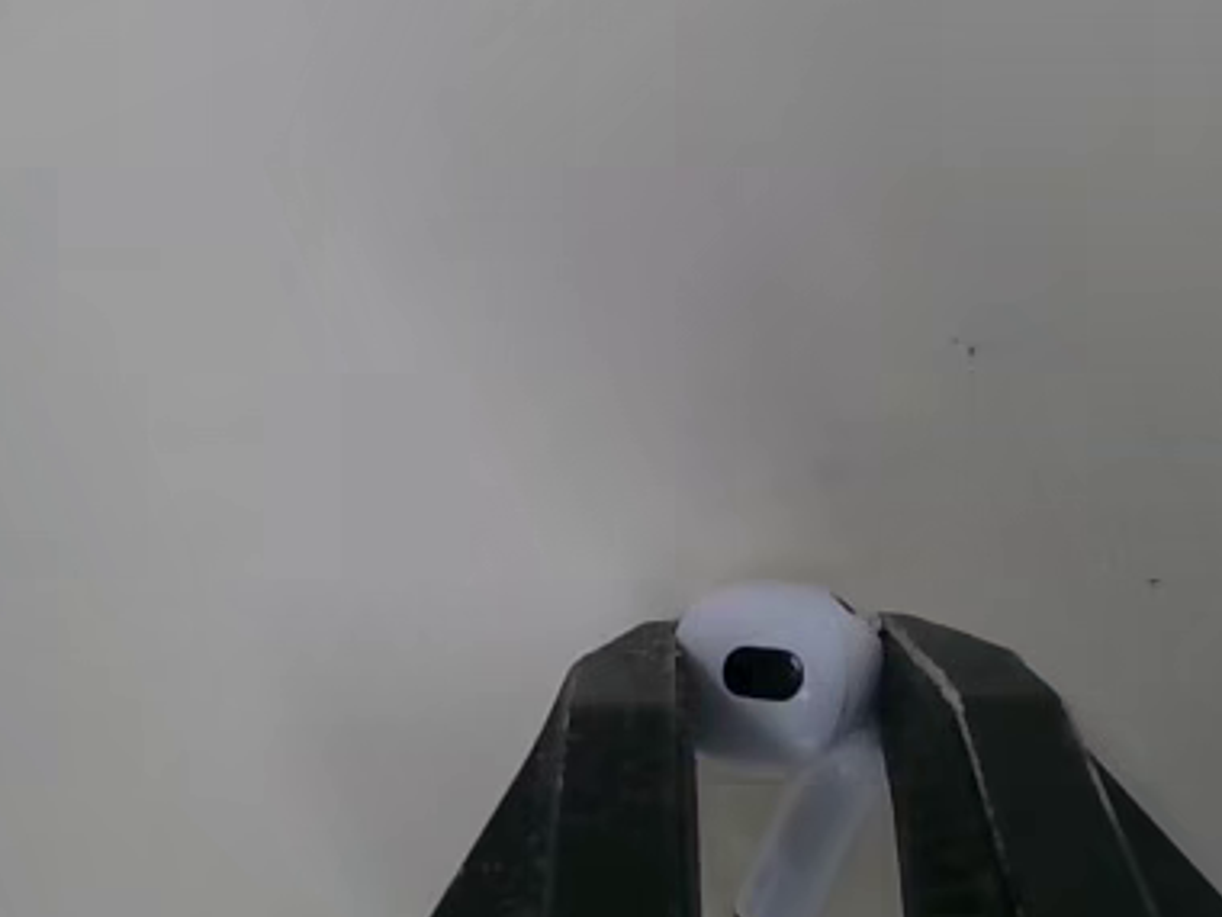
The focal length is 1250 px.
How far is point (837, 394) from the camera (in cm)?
10.7
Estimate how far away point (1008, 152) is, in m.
0.11
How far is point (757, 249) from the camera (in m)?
0.11
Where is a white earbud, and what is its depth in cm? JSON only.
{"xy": [786, 657], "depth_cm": 9.7}
